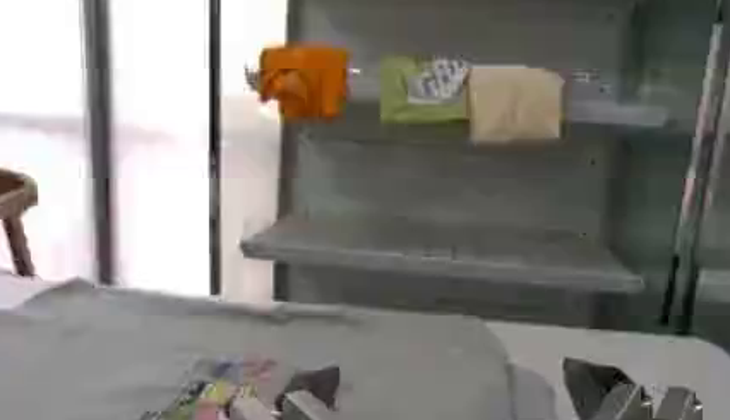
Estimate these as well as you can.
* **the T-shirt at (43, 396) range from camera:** 0.5 m
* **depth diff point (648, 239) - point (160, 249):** -0.7 m
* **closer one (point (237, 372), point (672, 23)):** point (237, 372)
